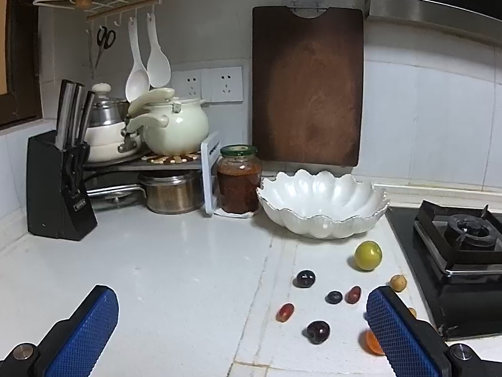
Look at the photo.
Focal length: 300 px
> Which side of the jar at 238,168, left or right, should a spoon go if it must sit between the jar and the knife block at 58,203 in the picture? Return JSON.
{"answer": "left"}
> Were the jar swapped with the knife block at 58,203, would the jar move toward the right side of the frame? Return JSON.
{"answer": "no"}
